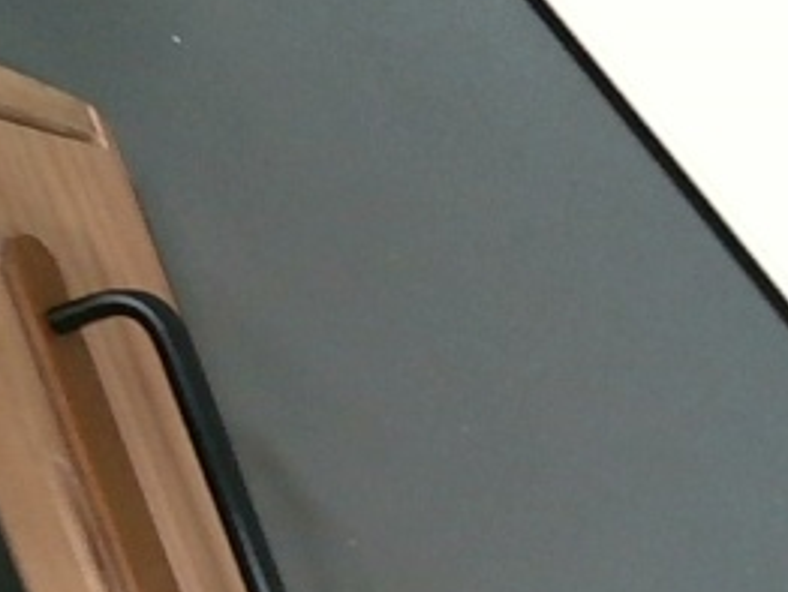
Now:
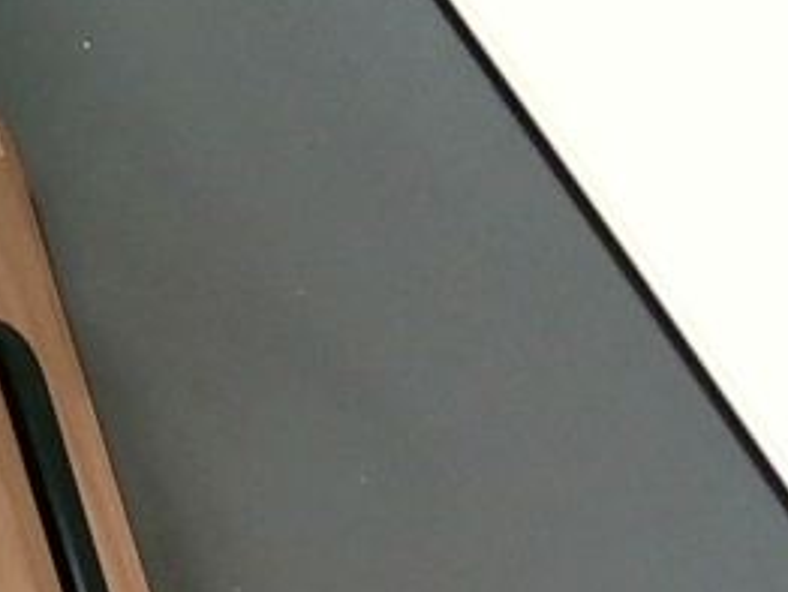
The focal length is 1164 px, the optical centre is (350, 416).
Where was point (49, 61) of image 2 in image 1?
[143, 58]
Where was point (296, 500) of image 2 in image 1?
[403, 453]
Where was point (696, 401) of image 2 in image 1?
[777, 331]
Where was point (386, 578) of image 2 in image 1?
[493, 520]
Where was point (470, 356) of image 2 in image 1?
[559, 304]
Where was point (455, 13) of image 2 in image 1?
out of view
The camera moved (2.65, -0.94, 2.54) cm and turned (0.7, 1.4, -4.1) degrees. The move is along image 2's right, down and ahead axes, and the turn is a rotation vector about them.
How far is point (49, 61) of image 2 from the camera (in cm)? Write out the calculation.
In image 1: (143, 58)
Lens distortion: small
Without the rotation = (143, 58) rotated by (-0.7, -1.4, 4.1) degrees = (140, 57)
Parallax in x = 140 - 49 = 91 px
Pixels from centre = 140 - 350 = -210 px
Depth = (focal length * move right - pixels from centre * move ahead) / parallax = (1164 * 2.65 - (-210) * 2.54) / 91 = (3084.6 - (-533.4)) / 91 = 3618 / 91 = 39.8 cm
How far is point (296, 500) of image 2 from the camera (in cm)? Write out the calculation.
In image 1: (403, 453)
Lens distortion: small
Without the rotation = (403, 453) rotated by (-0.7, -1.4, 4.1) degrees = (371, 470)
Parallax in x = 371 - 296 = 75 px
Pixels from centre = 371 - 350 = 21 px
Depth = (focal length * move right - pixels from centre * move ahead) / parallax = (1164 * 2.65 - 21 * 2.54) / 75 = (3084.6 - 53.34) / 75 = 3031.26 / 75 = 40.4 cm
